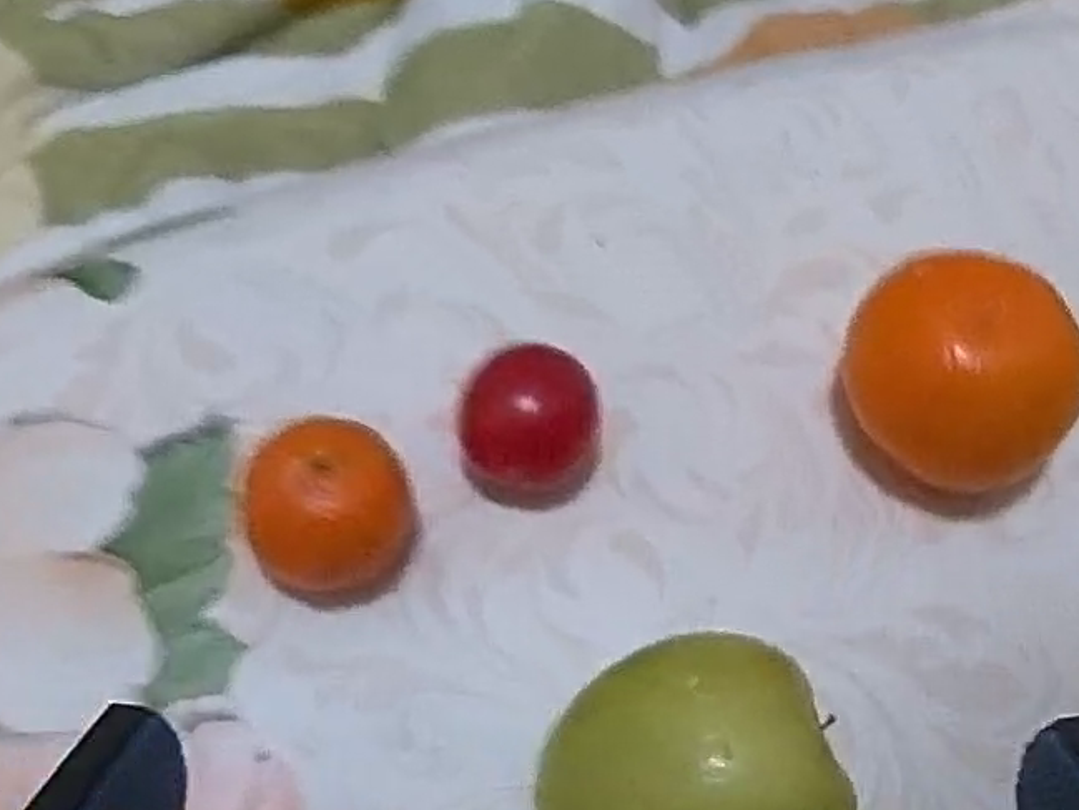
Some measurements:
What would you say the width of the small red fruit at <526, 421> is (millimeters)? 30 mm
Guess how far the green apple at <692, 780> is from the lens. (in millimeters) 152 mm
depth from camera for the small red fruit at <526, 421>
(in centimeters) 21.1 cm
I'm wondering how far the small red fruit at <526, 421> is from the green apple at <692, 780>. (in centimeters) 8.7 cm
